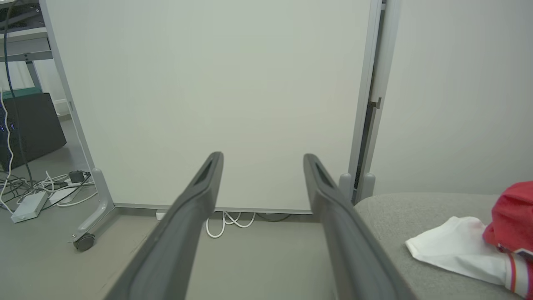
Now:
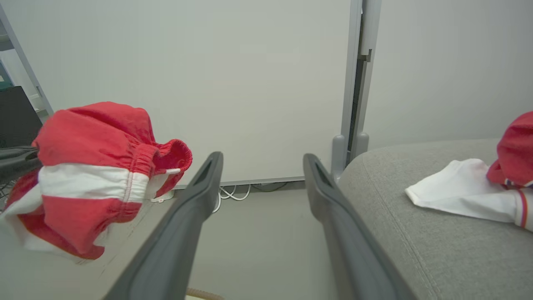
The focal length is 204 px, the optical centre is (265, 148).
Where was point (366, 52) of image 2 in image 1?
[376, 100]
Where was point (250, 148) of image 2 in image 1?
[258, 177]
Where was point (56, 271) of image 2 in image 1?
[56, 279]
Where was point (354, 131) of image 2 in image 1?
[361, 171]
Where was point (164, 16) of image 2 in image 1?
[196, 53]
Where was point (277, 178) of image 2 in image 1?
[282, 208]
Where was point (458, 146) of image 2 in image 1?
[459, 200]
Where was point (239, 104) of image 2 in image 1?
[253, 136]
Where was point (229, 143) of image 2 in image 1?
[236, 169]
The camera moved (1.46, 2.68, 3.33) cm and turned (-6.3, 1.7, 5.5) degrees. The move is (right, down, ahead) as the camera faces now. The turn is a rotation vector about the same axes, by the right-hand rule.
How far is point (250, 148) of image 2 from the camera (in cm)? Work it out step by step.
In image 1: (258, 177)
Lens distortion: small
With the camera's turn undone = (258, 177) rotated by (6.3, -1.7, -5.5) degrees = (254, 155)
Disparity in y = 155 - 148 = 7 px, too small to triangulate
Estimated depth ~ 71.6 cm
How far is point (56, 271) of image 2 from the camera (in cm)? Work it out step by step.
In image 1: (56, 279)
Lens distortion: too large to triangulate
Estimated depth ~ 59.6 cm
